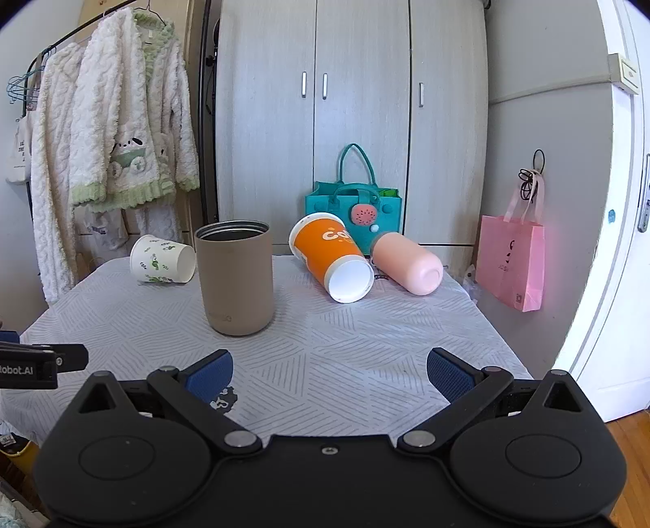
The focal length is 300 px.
From where this photo was taken, how far away is the pink cup near (x=406, y=264), in metres? Answer: ~0.381 m
which one is more distant the orange cup near (x=331, y=258) or the teal felt bag near (x=354, y=211) Answer: the teal felt bag
I'm trying to tell which is farther from the camera, the tan tumbler or the wardrobe doors. Answer: the wardrobe doors
how far away is the pink paper bag near (x=512, y=264) from the tan tumbler near (x=236, y=276)
In metres, please. Answer: ~0.877 m
